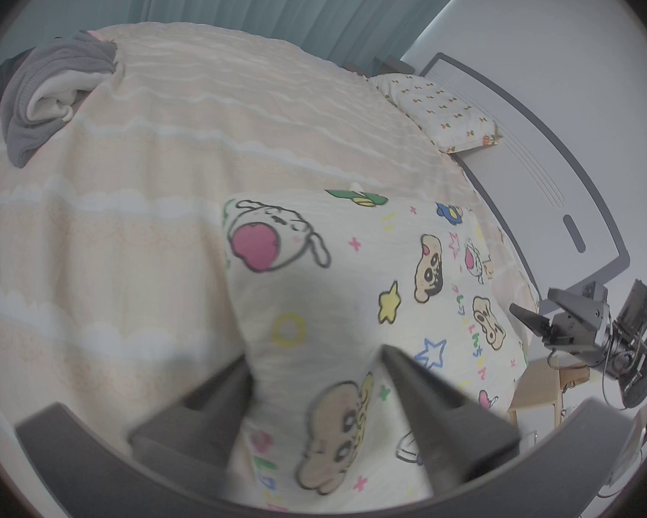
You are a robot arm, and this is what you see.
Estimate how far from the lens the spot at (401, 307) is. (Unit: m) about 0.100 m
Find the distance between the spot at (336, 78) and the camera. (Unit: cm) about 50.2 cm
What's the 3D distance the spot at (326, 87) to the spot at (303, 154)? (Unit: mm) about 363 mm
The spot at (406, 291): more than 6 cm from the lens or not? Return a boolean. true
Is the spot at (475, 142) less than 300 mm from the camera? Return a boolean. false
